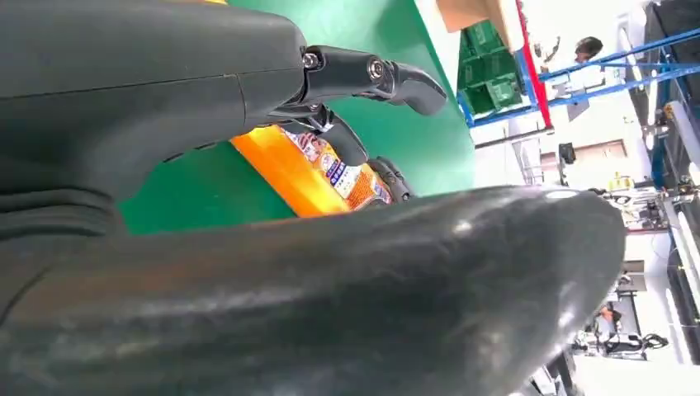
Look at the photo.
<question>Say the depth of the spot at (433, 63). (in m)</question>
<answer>0.830</answer>
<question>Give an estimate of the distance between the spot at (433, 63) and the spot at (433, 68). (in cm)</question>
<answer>1.3</answer>
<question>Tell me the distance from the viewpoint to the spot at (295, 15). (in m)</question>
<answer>0.441</answer>
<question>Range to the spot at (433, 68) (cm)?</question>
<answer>82.8</answer>
